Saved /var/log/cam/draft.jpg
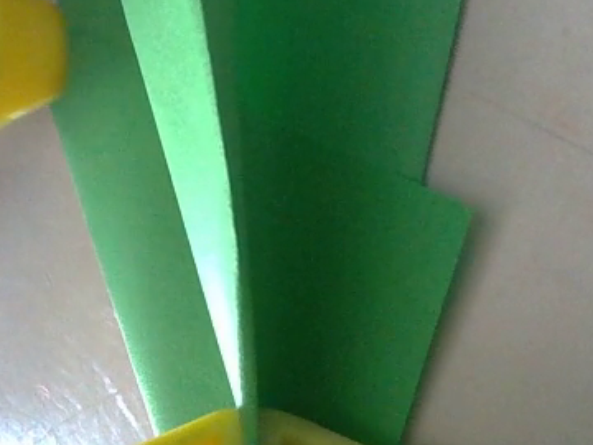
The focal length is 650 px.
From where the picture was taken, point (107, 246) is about 128 millimetres away.
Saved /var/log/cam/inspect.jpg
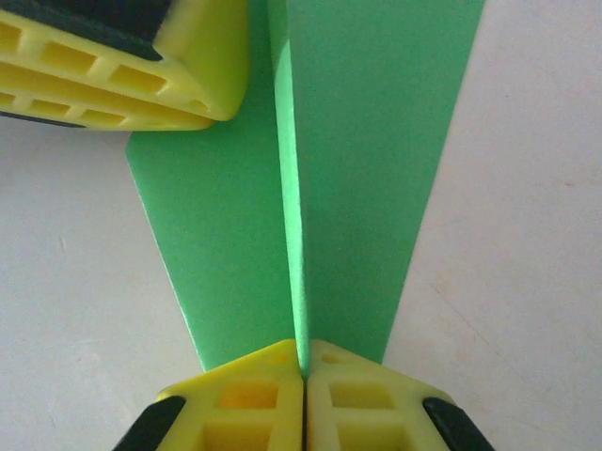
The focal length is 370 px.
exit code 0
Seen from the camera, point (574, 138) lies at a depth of 113 millimetres.
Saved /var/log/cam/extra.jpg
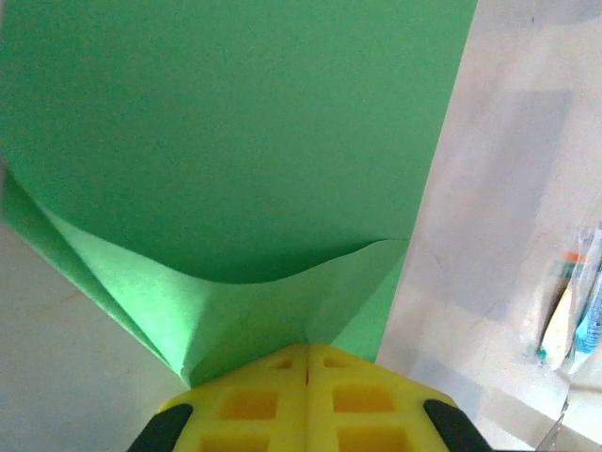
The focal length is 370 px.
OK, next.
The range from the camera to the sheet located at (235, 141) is 65 millimetres.
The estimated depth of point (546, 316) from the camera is 294 millimetres.
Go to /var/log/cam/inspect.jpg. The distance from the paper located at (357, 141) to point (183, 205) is 57 millimetres.
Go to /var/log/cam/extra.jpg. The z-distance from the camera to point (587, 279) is 372 millimetres.
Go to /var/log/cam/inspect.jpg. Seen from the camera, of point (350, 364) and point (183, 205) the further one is point (183, 205).
